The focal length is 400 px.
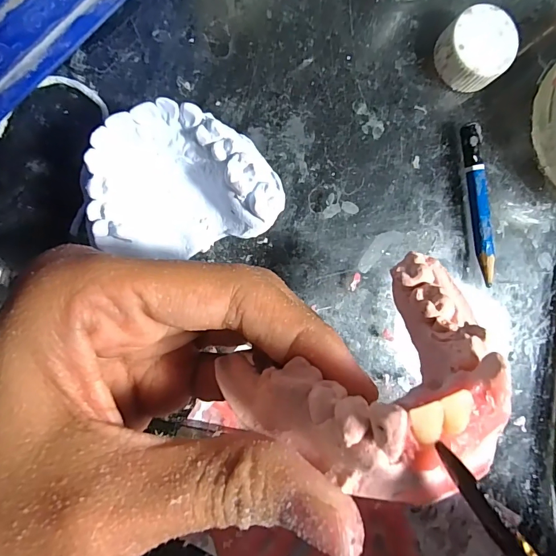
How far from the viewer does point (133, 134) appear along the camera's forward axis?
13.2 cm

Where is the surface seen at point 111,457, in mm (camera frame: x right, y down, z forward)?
(-35, 38, 86)

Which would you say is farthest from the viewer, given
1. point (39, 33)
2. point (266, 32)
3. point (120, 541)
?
point (266, 32)

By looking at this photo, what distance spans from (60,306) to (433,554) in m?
0.176

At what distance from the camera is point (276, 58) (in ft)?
0.523

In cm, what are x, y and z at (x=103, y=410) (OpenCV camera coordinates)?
(-3.9, 3.0, 9.1)

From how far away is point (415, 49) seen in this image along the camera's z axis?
0.545 ft

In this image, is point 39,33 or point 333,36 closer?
point 39,33

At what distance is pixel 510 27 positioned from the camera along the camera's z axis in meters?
0.155

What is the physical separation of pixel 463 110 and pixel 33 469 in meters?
0.192

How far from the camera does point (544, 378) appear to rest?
0.172 meters

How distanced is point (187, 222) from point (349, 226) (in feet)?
0.212

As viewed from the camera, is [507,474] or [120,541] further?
[507,474]

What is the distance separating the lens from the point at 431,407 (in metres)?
0.069

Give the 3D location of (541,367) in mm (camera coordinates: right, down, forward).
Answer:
(115, 39, 172)

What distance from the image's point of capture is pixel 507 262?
17.3 cm

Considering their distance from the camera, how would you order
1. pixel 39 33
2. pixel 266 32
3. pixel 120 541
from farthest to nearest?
pixel 266 32 > pixel 39 33 > pixel 120 541

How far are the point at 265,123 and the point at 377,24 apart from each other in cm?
6.5

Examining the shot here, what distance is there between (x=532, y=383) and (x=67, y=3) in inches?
9.23

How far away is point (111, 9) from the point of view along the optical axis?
0.483 feet

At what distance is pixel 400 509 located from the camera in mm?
165

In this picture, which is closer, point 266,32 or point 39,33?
point 39,33

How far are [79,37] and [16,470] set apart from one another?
0.468 ft
